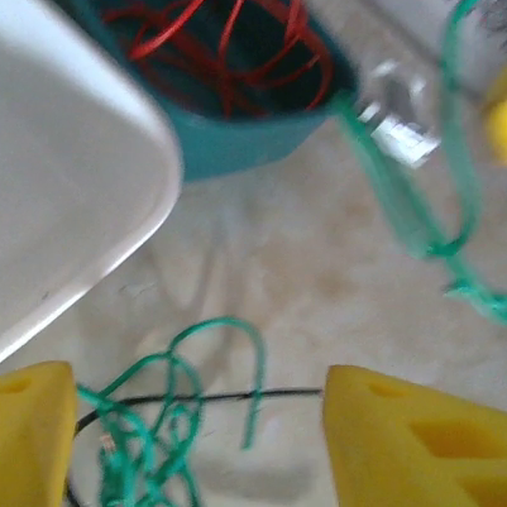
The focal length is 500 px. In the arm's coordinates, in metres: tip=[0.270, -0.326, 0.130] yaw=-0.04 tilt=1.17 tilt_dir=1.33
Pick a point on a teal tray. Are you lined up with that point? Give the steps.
Teal tray: at (242, 147)
Going straight down, the gripper lands at: (62, 487)
Gap right in the picture ≈ 0.055 m
Gap up in the picture ≈ 0.150 m
Picture right, in the arm's axes = (cos(yaw), sin(yaw)) = (cos(-0.04), sin(-0.04)) = (0.999, -0.040)
Picture up, in the arm's axes = (-sin(yaw), cos(yaw)) = (0.040, 0.999)
Move = gap right × picture right + gap up × picture up = 0.055 × (0.999, -0.040) + 0.150 × (0.040, 0.999) = (0.061, 0.148) m
Target = tip + move = (0.270, -0.326) + (0.061, 0.148) = (0.331, -0.178) m
Length of the move = √(0.061² + 0.148²) = 0.160 m
Lined up (within 0.02 m)? 0.160 ≥ 0.02, so no
